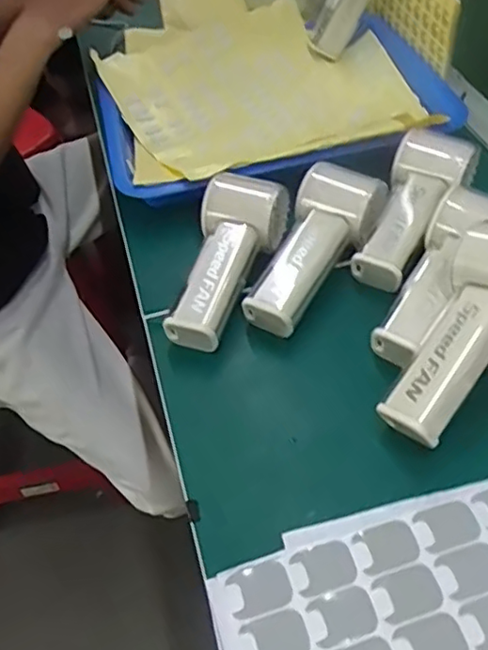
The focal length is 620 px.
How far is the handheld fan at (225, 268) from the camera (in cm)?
47.8
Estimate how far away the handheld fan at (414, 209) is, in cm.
49.8
